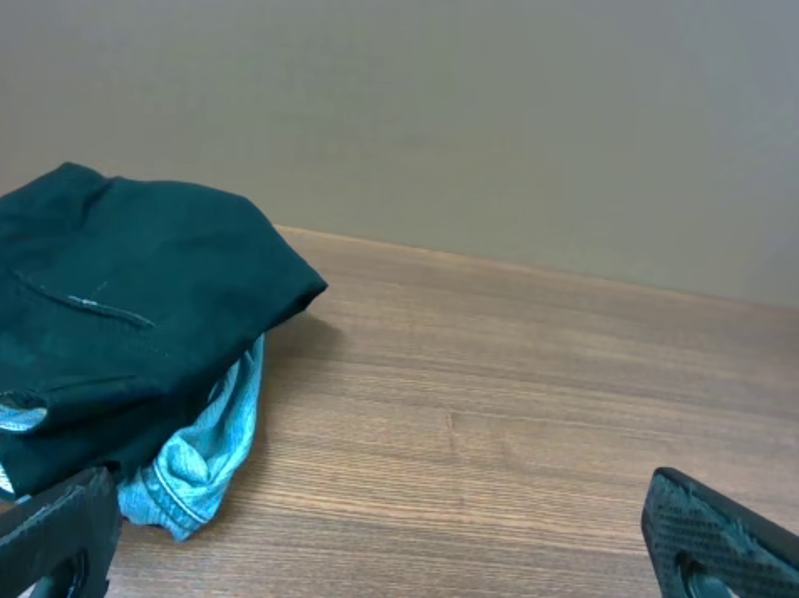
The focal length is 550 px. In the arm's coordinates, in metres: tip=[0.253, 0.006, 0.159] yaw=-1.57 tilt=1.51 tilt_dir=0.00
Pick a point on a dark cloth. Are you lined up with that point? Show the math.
Dark cloth: at (77, 309)
Going straight down, the gripper lands: below the picture
Offset right in the picture ≈ -0.166 m
Offset up in the picture ≈ 0.212 m
Picture right, in the arm's axes = (cos(yaw), sin(yaw)) = (cos(-1.57), sin(-1.57)) = (0.001, -1.000)
Picture up, in the arm's axes = (-sin(yaw), cos(yaw)) = (1.000, 0.001)
Move = offset right × picture right + offset up × picture up = -0.166 × (0.001, -1.000) + 0.212 × (1.000, 0.001) = (0.212, 0.166) m
Target = tip + move = (0.253, 0.006) + (0.212, 0.166) = (0.465, 0.172) m
Length of the move = √(0.212² + 0.166²) = 0.269 m
Lined up (within 0.02 m)? 0.269 ≥ 0.02, so no
